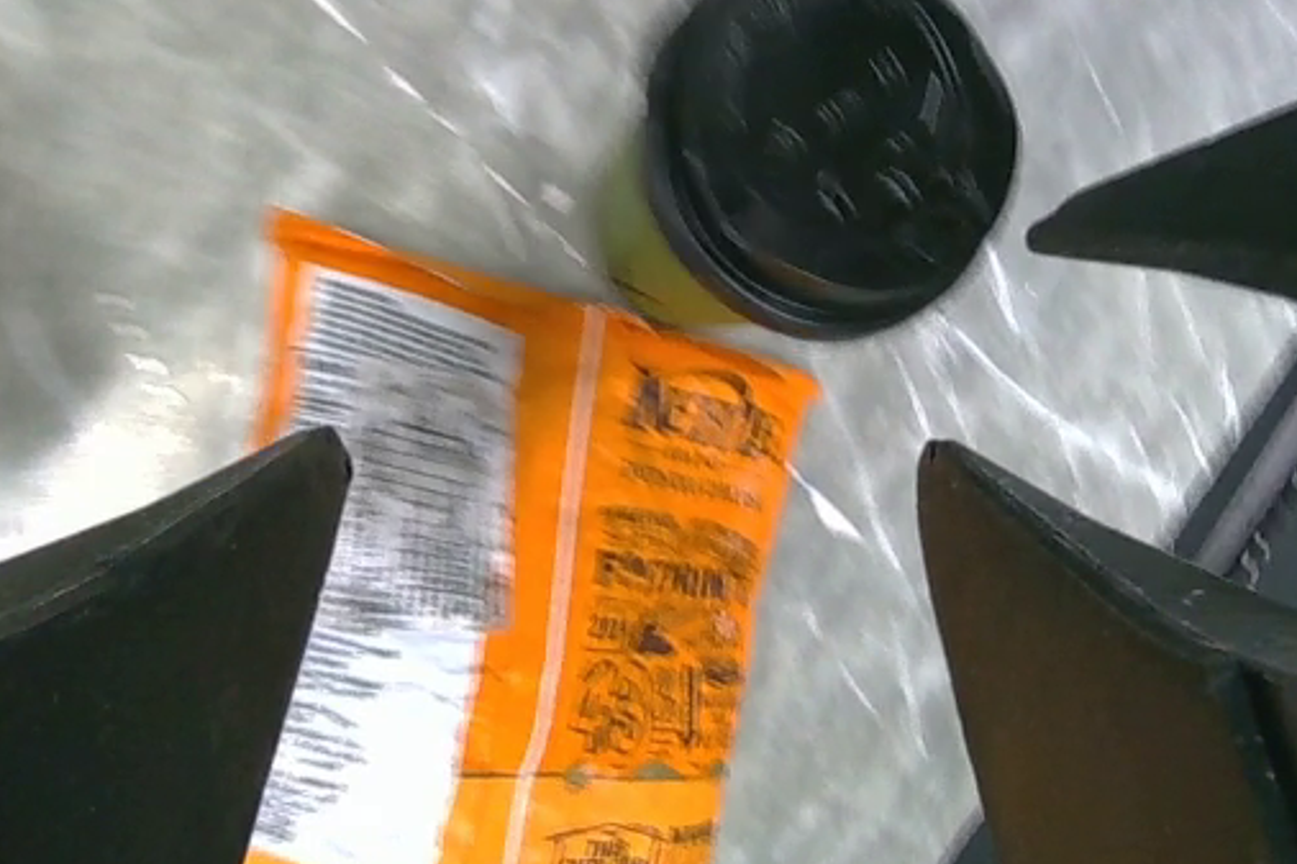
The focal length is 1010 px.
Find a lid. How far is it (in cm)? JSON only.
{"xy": [842, 129], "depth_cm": 21.6}
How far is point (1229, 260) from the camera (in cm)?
21.0
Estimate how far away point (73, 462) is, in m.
0.269
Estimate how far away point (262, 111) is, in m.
0.288
